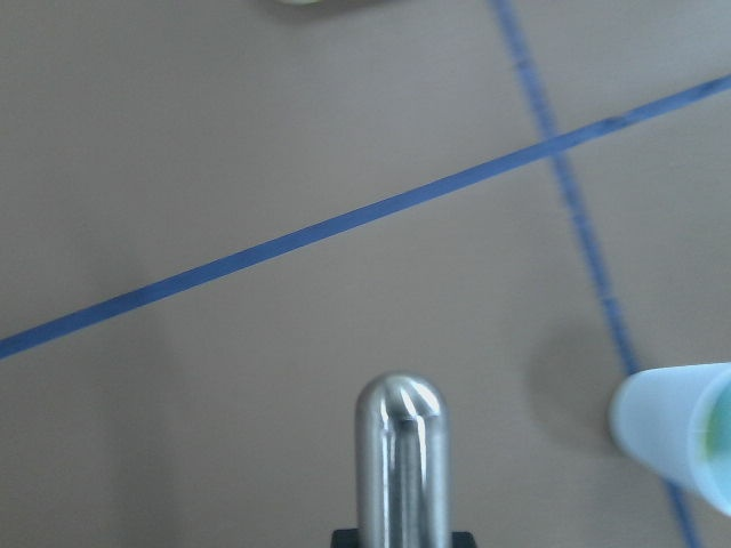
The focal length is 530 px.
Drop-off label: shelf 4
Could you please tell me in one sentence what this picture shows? A shiny metal rod with a rounded end points into view over a greyish surface crossed by blue lines, with a pale, cup-like object at the right edge.
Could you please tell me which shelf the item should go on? It should go on shelf 4.
which is deeper the spot at pixel (x=40, y=504) or the spot at pixel (x=451, y=46) spot at pixel (x=451, y=46)
What's the distance to the cup at pixel (x=674, y=440) from the camera position in inches? Just the number. 10.6
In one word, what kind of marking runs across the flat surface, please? Lines
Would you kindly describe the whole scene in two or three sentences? The camera looks at a plain greyish surface with two blue lines that cross towards the upper right. A shiny, round-ended metal rod rises from the bottom edge, with small dark parts beside its base. A blurry white, cup-like object with a greenish inside is partly visible on the right, and part of a pale object shows at the top edge.
Would you say the spot at pixel (x=50, y=199) or the muddler at pixel (x=400, y=456) is farther from the camera? spot at pixel (x=50, y=199)
